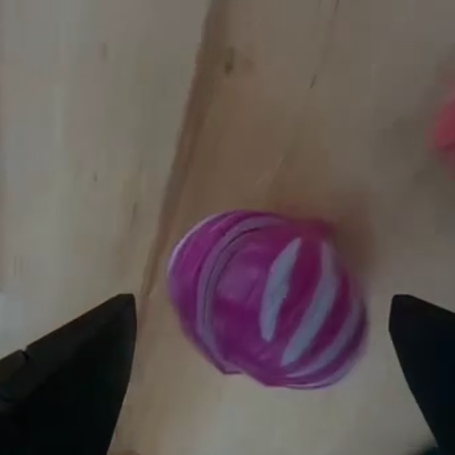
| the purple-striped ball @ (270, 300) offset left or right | 1 millimeter right |
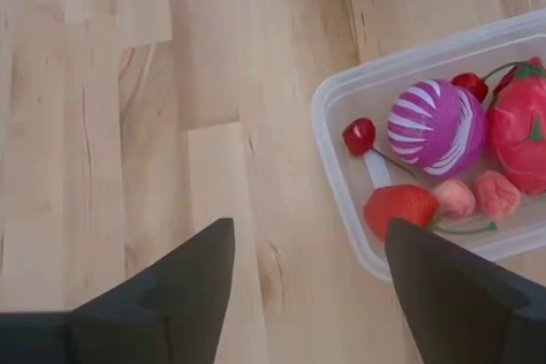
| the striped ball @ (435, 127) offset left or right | 78 millimeters right |
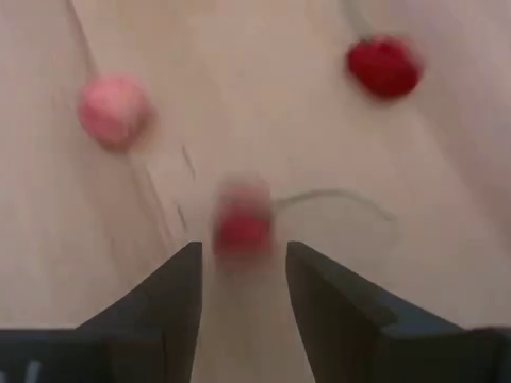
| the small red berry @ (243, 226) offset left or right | 1 millimeter left |
